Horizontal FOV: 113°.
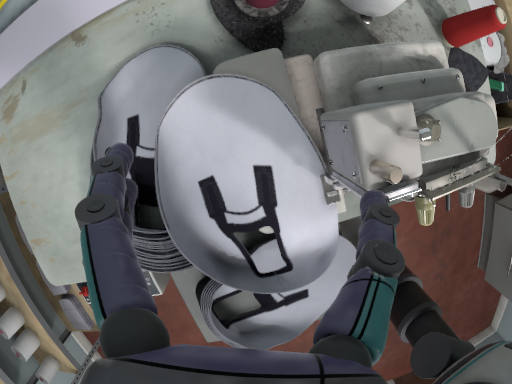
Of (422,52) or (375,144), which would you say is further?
(422,52)

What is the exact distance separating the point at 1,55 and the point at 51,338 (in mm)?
1307

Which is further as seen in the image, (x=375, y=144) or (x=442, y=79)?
(x=442, y=79)

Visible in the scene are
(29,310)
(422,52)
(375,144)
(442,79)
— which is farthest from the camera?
(29,310)

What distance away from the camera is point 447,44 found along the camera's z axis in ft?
1.148

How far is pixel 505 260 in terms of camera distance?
40.76 inches

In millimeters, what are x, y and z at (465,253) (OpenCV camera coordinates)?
(1464, 430, 1359)

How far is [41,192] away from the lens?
1.378 feet

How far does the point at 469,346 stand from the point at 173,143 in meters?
0.645

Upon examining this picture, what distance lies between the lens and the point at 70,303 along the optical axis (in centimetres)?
122.2

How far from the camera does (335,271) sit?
1.508 feet

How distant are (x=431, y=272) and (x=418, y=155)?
169.8 cm

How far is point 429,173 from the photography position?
19.6cm

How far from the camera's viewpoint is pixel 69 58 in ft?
1.157

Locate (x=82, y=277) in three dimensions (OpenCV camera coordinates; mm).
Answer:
(-394, 194, 474)

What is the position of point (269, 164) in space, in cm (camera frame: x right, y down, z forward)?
(1.5, -3.1, 29.5)

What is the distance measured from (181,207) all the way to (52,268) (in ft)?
1.467

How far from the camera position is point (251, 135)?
0.286 m

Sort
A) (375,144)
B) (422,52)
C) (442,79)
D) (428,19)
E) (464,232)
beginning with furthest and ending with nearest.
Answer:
(464,232)
(428,19)
(422,52)
(442,79)
(375,144)

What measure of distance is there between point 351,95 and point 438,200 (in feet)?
4.552

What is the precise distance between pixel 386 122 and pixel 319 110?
0.106m

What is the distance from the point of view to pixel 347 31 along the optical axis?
1.169ft

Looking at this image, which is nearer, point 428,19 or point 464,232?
point 428,19
